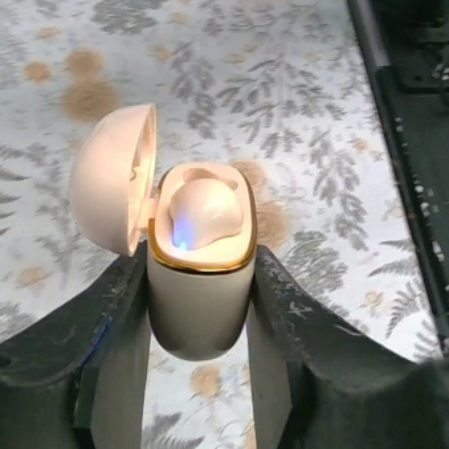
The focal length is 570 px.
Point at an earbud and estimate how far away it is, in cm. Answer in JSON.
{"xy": [205, 209], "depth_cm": 11.3}
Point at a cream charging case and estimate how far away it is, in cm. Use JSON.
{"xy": [201, 276], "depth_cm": 10.7}
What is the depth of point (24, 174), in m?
0.423
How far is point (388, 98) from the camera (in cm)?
47.8
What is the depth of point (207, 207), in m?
0.113
